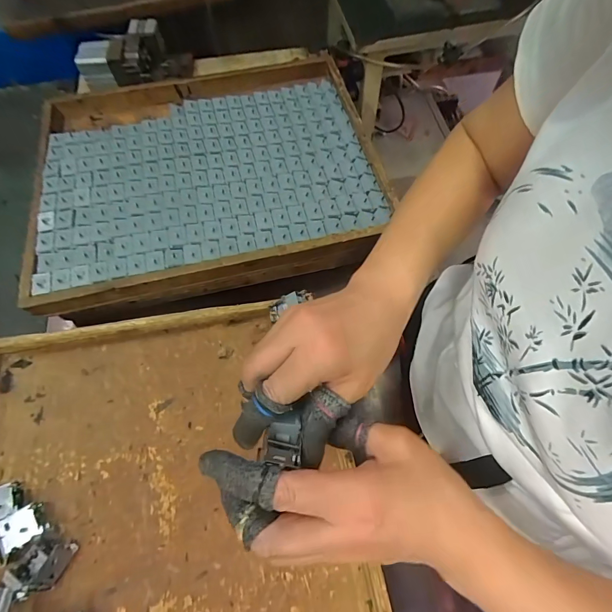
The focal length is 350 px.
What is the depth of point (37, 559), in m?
0.31
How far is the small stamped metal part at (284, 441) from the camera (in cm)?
23.0
